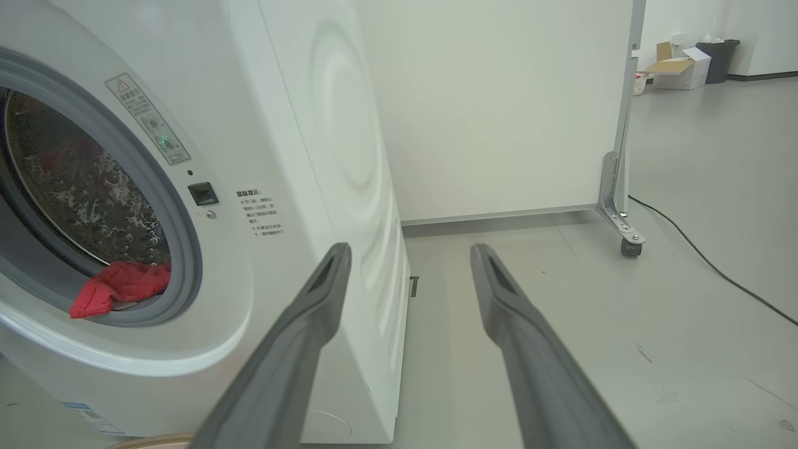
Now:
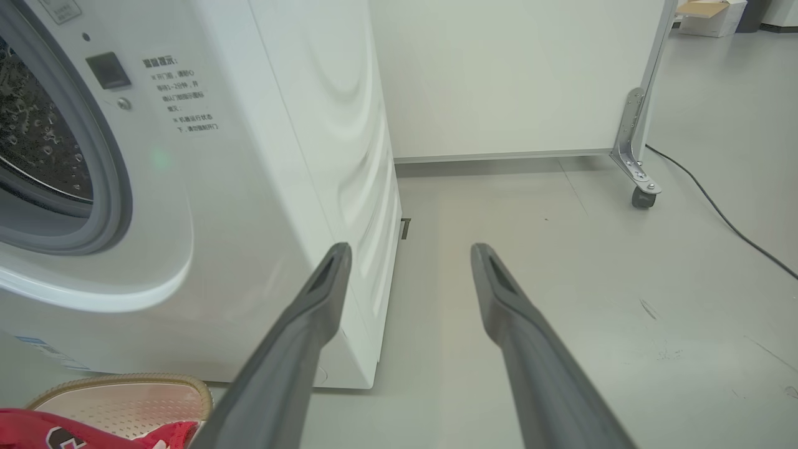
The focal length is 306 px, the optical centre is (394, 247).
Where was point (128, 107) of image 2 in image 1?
[214, 217]
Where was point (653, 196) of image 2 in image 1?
[639, 245]
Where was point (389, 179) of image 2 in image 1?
[398, 241]
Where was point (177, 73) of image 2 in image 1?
[260, 200]
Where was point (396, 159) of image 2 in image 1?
[403, 222]
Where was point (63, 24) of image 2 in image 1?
[174, 164]
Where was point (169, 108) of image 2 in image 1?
[250, 221]
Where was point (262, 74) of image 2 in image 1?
[312, 192]
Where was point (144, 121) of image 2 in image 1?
[224, 226]
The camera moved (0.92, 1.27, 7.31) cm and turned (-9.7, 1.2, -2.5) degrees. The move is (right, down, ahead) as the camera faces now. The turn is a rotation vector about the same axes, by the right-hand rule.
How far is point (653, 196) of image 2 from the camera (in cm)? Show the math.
In image 1: (639, 245)
Lens distortion: too large to triangulate
Depth by eye ≈ 67.8 cm
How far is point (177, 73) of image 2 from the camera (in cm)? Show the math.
In image 1: (260, 200)
Lens distortion: small
Without the rotation = (260, 200) rotated by (9.7, -1.2, 2.5) degrees = (250, 138)
Parallax in x = 250 - 177 = 73 px
Pixels from centre = 250 - 394 = -144 px
Depth = (focal length * move right - pixels from centre * move ahead) / parallax = (306 * 0.92 - (-144) * 7.31) / 73 = (281.52 - (-1052.64)) / 73 = 1334.16 / 73 = 18.3 cm
